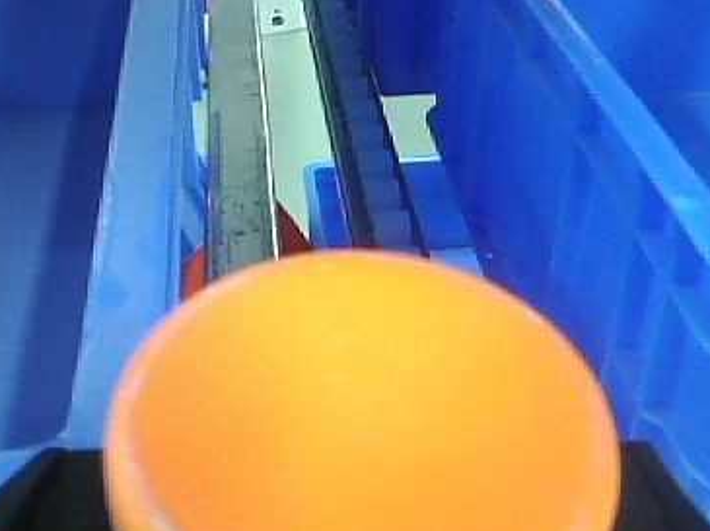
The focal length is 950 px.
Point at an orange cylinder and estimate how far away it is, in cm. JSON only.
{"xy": [364, 471], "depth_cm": 8.2}
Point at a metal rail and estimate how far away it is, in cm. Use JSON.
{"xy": [240, 141], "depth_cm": 54.3}
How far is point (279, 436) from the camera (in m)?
0.084
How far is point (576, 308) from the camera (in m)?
0.361
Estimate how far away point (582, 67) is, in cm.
32.3
